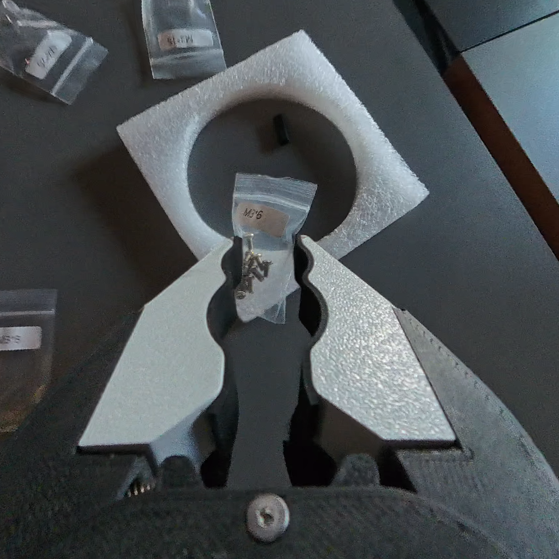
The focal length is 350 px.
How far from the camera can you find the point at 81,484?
5.8cm

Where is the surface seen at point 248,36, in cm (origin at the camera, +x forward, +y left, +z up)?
(20.5, 1.8, 14.3)

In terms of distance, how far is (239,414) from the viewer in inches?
6.68

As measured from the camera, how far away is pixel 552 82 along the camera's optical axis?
22.4 cm

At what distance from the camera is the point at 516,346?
0.19 m

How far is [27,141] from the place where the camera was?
7.05 inches

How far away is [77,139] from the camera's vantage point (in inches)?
7.19

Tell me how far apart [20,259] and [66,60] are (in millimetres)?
110

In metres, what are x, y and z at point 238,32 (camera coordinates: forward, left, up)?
(0.204, 0.024, 0.146)

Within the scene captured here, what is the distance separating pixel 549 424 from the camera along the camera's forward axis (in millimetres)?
186

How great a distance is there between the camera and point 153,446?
6.3 cm

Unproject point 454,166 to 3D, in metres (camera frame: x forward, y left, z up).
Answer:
(0.205, -0.101, 0.066)

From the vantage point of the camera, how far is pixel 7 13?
0.19 m
